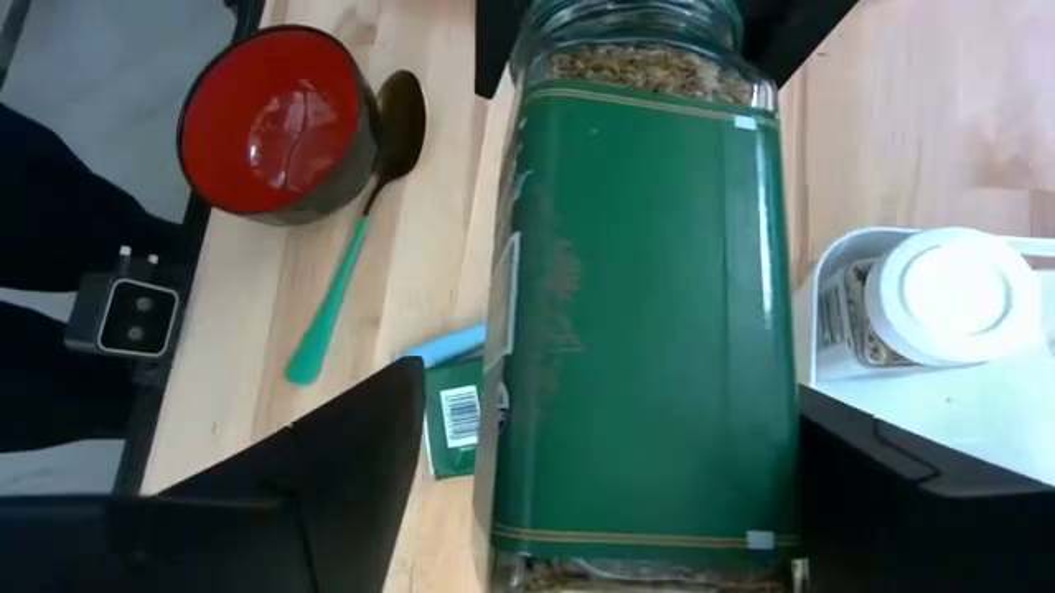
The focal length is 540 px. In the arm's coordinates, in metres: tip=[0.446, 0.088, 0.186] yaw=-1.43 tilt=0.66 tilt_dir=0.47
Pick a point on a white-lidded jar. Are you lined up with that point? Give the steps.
White-lidded jar: at (932, 305)
Spot straight below the gripper: (576, 383)
Gap right in the picture ≈ 0.102 m
Gap up in the picture ≈ 0.030 m
Picture right, in the arm's axes = (cos(yaw), sin(yaw)) = (cos(-1.43), sin(-1.43)) = (0.140, -0.990)
Picture up, in the arm's axes = (-sin(yaw), cos(yaw)) = (0.990, 0.140)
Move = gap right × picture right + gap up × picture up = 0.102 × (0.140, -0.990) + 0.030 × (0.990, 0.140) = (0.044, -0.097) m
New position = tip + move = (0.446, 0.088) + (0.044, -0.097) = (0.490, -0.009) m
Length of the move = √(0.044² + (-0.097)²) = 0.107 m
Lined up (within 0.02 m)? 0.107 ≥ 0.02, so no
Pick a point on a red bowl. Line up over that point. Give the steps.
Red bowl: at (276, 142)
Spot straight below the gripper: (576, 383)
Gap right in the picture ≈ -0.201 m
Gap up in the picture ≈ 0.161 m
Picture right, in the arm's axes = (cos(yaw), sin(yaw)) = (cos(-1.43), sin(-1.43)) = (0.140, -0.990)
Picture up, in the arm's axes = (-sin(yaw), cos(yaw)) = (0.990, 0.140)
Move = gap right × picture right + gap up × picture up = -0.201 × (0.140, -0.990) + 0.161 × (0.990, 0.140) = (0.131, 0.222) m
New position = tip + move = (0.446, 0.088) + (0.131, 0.222) = (0.577, 0.310) m
Length of the move = √(0.131² + 0.222²) = 0.258 m
Lined up already (within 0.02 m)? 0.258 ≥ 0.02, so no
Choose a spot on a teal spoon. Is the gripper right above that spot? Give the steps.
Teal spoon: at (401, 99)
Spot straight below the gripper: (576, 383)
Gap right in the picture ≈ -0.124 m
Gap up in the picture ≈ 0.183 m
Picture right, in the arm's axes = (cos(yaw), sin(yaw)) = (cos(-1.43), sin(-1.43)) = (0.140, -0.990)
Picture up, in the arm's axes = (-sin(yaw), cos(yaw)) = (0.990, 0.140)
Move = gap right × picture right + gap up × picture up = -0.124 × (0.140, -0.990) + 0.183 × (0.990, 0.140) = (0.164, 0.148) m
New position = tip + move = (0.446, 0.088) + (0.164, 0.148) = (0.610, 0.236) m
Length of the move = √(0.164² + 0.148²) = 0.221 m
Lined up (within 0.02 m)? 0.221 ≥ 0.02, so no
